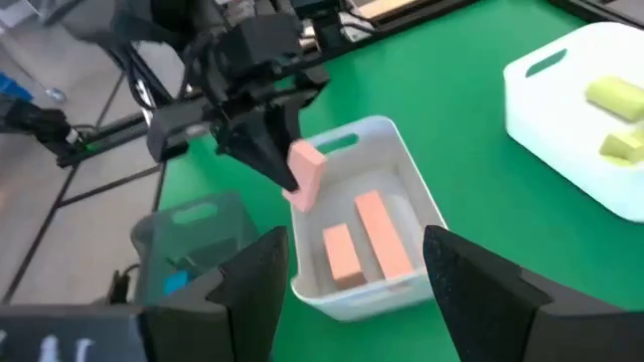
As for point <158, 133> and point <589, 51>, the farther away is point <589, 51>.
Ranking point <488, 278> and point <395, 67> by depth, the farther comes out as point <395, 67>.
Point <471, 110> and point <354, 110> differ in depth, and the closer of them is point <471, 110>.
